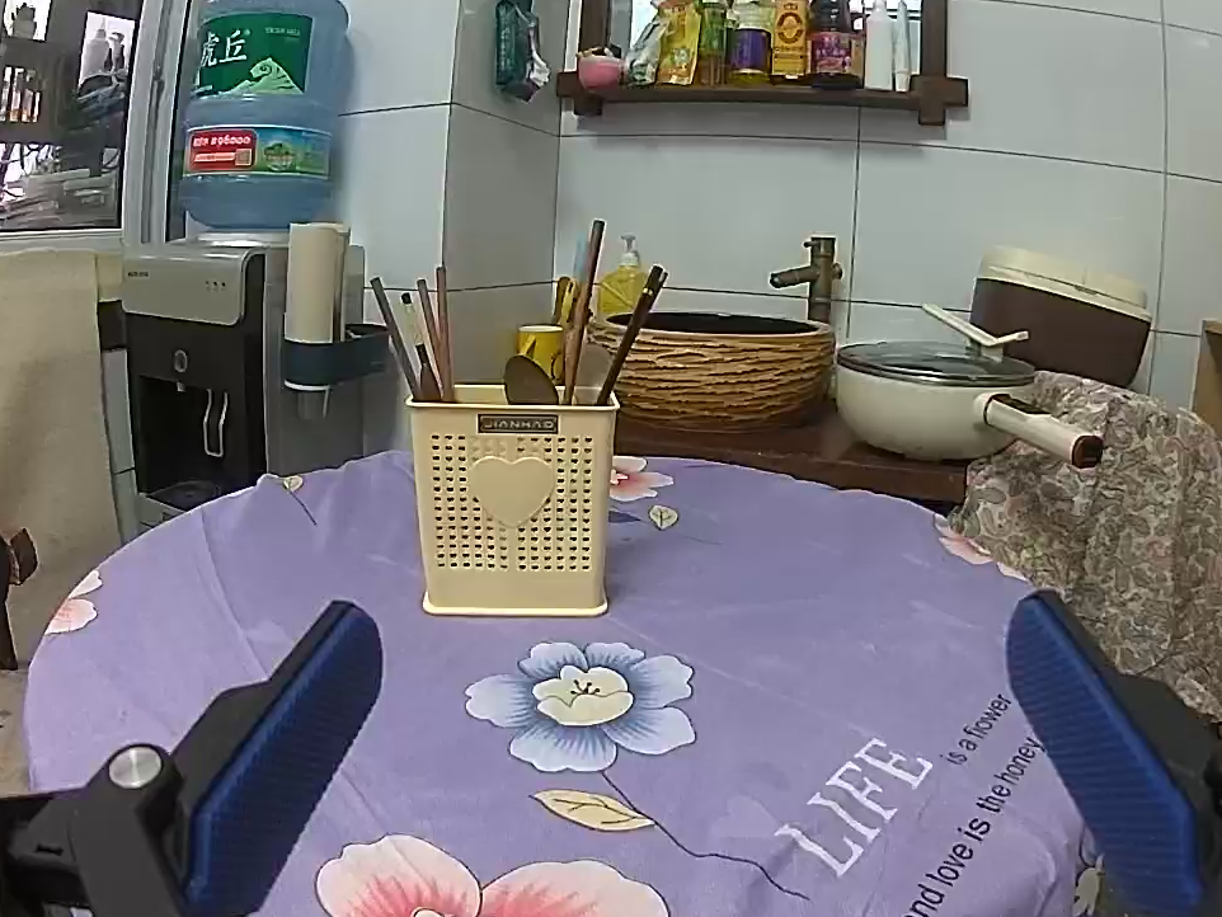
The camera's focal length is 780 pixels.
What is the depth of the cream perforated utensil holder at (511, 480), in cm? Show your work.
Physical size ≈ 13.0 cm
Edge pixels: (417, 500), (607, 500)
Apparent size = 607 − 417 = 190 px
Distance = focal length × physical size ÷ apparent size = 780 × 13.0 ÷ 190 = 53.4 cm
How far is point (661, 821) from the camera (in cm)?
31.8
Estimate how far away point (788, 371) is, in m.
1.08
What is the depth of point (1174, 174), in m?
1.21
